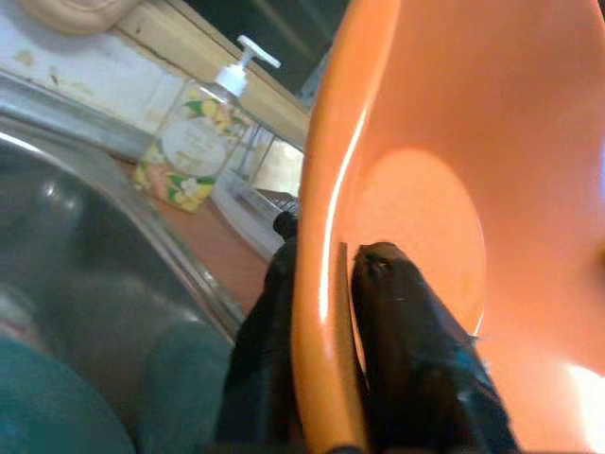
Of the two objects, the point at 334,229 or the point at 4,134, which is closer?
the point at 334,229

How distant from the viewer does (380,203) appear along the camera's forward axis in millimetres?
120

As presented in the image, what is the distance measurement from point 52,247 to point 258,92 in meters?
0.380

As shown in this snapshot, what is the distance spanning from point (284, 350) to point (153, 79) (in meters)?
0.454

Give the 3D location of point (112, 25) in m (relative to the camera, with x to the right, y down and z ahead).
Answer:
(-0.188, -0.205, 0.371)

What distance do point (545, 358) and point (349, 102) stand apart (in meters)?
0.155

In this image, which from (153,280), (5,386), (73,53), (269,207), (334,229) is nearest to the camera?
(334,229)

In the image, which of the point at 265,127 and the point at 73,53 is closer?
the point at 73,53

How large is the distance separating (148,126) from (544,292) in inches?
17.46

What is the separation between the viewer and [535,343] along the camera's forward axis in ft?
0.524

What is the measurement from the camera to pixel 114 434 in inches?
10.23

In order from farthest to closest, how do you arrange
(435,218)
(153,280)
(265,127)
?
(265,127) → (153,280) → (435,218)

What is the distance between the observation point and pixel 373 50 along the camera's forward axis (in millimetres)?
64

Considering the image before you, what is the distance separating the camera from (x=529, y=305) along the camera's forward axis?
0.163 meters

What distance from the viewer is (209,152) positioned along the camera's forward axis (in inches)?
14.99

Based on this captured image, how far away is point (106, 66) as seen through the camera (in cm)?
39.2

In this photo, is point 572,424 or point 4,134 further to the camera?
point 4,134

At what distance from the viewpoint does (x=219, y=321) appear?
0.259 metres

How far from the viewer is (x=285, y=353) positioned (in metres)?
0.061

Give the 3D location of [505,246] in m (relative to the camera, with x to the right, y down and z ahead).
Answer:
(0.088, 0.007, 0.163)

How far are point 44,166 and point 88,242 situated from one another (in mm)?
69

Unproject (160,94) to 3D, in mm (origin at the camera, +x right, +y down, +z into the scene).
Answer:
(-171, -164, 449)

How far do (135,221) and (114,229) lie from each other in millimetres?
18
